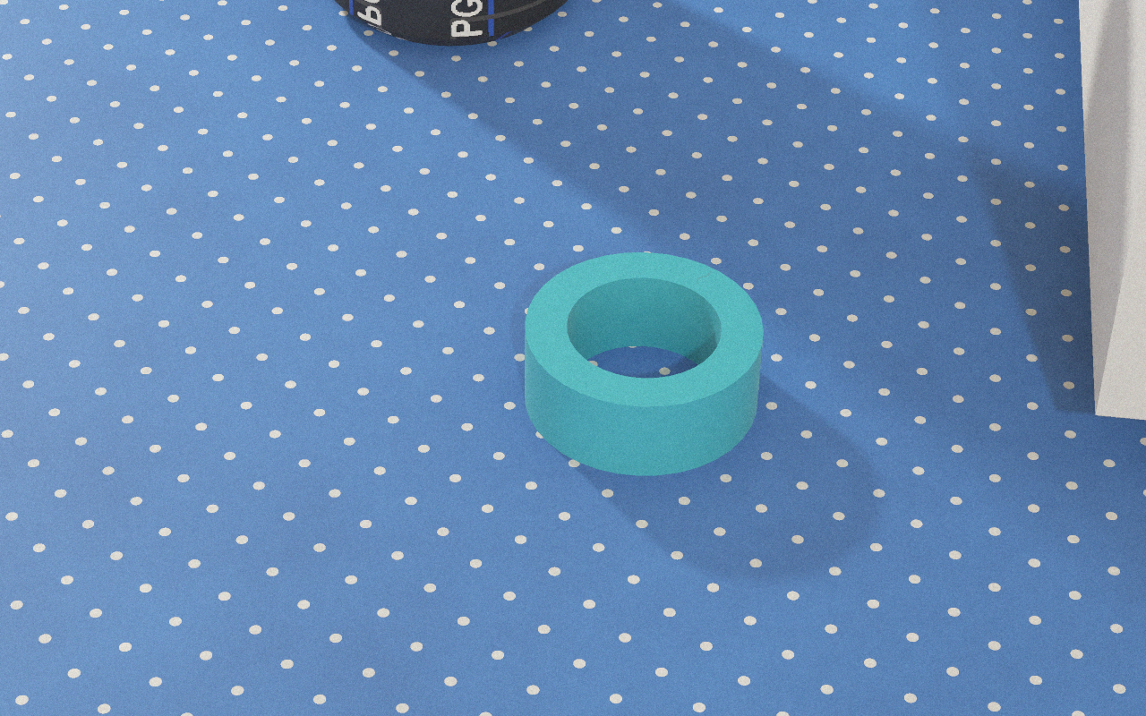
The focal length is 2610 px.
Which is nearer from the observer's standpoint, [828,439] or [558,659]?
[558,659]

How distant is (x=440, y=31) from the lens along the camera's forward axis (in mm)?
638

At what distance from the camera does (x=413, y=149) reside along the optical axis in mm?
615

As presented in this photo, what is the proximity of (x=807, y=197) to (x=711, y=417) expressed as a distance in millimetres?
95

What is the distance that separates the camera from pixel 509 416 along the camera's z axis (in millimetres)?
545

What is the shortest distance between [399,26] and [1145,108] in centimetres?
21.6

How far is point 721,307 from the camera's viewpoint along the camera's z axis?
54.4cm

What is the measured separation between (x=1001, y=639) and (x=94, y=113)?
258 millimetres

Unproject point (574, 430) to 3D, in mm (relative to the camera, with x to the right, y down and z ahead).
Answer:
(0, 15, 530)

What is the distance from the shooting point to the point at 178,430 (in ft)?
1.77

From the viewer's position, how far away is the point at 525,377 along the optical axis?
0.54m

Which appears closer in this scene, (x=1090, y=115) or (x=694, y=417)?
(x=694, y=417)

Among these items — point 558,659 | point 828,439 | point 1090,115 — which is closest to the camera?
point 558,659

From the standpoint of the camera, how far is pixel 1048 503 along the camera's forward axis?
528 mm

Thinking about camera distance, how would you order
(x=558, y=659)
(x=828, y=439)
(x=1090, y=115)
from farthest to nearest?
(x=1090, y=115), (x=828, y=439), (x=558, y=659)

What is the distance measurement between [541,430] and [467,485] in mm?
21

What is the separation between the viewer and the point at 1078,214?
601 mm

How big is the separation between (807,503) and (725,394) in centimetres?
2.8

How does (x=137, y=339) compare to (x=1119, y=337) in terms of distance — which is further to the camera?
(x=137, y=339)

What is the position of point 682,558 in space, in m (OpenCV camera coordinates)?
(0.022, 0.039, 0.515)

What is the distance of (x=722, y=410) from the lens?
528 millimetres

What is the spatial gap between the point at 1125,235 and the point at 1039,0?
0.18 meters

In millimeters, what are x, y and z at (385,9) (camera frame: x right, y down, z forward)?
(-46, -85, 638)
